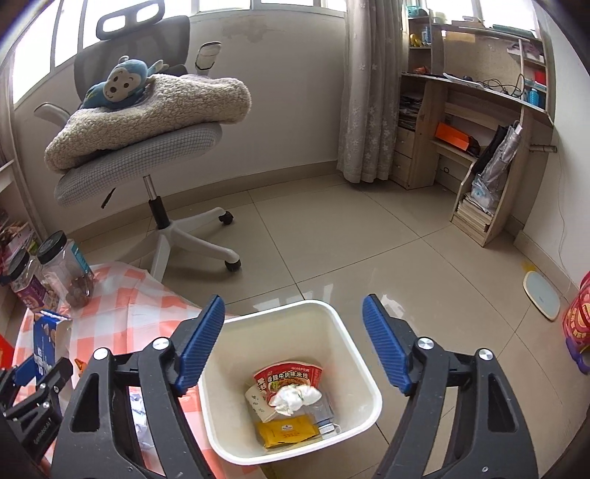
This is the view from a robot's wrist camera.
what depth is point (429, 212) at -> Around 41.7 in
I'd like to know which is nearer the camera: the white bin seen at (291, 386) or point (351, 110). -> The white bin seen at (291, 386)
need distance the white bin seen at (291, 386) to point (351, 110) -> Around 46.2 in
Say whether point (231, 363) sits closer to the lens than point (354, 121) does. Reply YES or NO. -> YES
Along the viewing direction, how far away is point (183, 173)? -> Around 43.5 in
